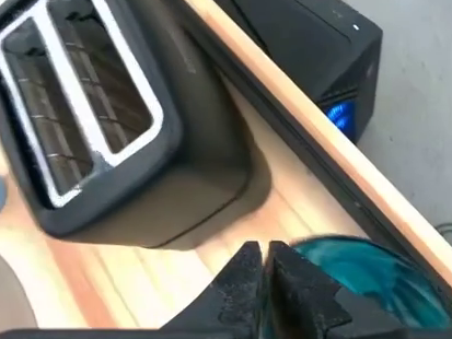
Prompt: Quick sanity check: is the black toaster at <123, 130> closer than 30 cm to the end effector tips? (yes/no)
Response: yes

